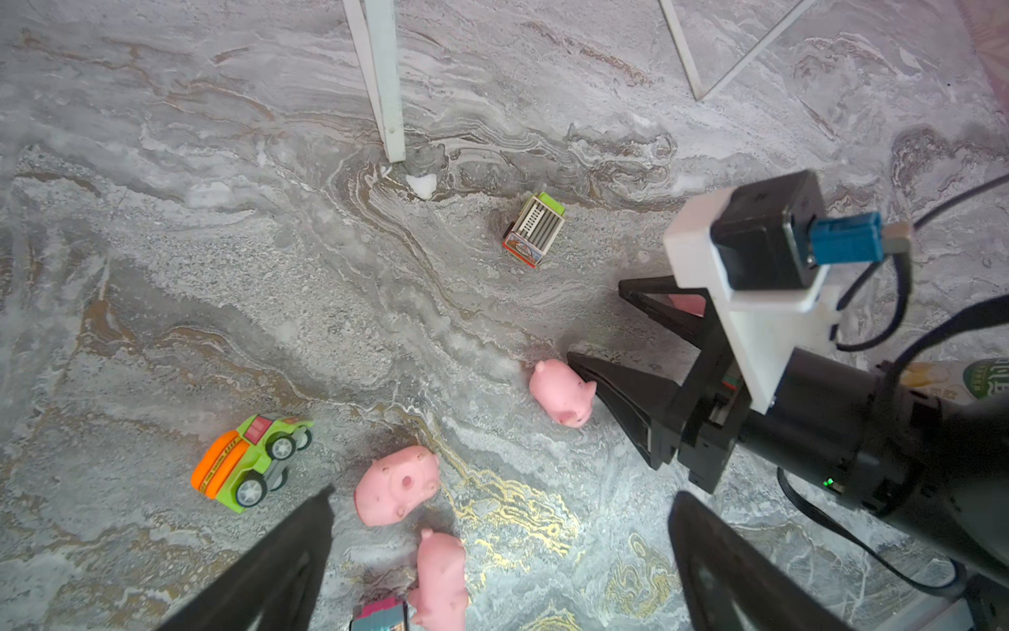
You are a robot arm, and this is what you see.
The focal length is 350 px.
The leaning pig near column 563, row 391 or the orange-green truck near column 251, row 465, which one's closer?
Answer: Looks like the orange-green truck.
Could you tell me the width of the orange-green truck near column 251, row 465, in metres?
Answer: I'd say 0.038m.
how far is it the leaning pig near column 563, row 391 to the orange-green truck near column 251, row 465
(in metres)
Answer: They're about 0.172m apart.
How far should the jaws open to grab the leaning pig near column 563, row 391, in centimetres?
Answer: 3.1cm or so.
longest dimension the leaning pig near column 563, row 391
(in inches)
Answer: Estimated 1.7in.
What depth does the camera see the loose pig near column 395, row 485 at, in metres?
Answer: The camera is 0.190m from the loose pig near column 395, row 485.
